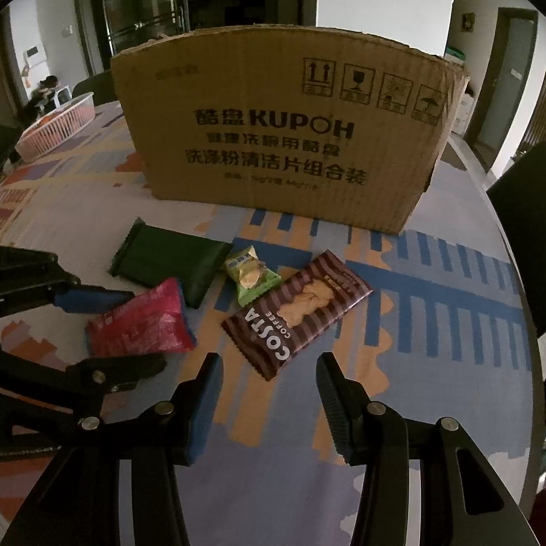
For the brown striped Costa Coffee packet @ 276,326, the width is 4 cm.
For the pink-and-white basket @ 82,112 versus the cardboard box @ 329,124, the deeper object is the pink-and-white basket.
